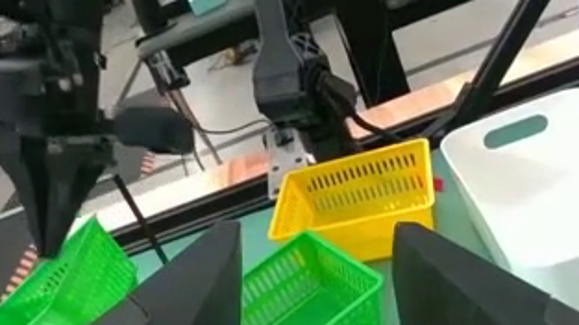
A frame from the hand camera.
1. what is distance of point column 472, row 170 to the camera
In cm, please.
Point column 472, row 170 sits about 55.1 centimeters away.
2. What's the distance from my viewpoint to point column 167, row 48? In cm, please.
The camera is 108.3 centimeters from point column 167, row 48.
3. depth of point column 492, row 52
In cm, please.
It's roughly 63.2 centimeters from the lens.
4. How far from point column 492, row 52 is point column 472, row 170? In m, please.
Approximately 0.154 meters.
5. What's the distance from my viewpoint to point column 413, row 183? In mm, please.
Roughly 612 millimeters.
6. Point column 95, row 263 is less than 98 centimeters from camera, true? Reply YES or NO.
YES
